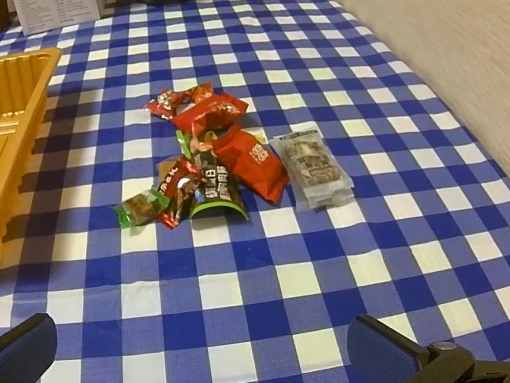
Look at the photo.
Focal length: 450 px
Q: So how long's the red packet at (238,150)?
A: 6.9 centimeters
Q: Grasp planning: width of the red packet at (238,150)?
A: 3.5 centimeters
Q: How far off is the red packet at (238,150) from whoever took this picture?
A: 35.7 centimeters
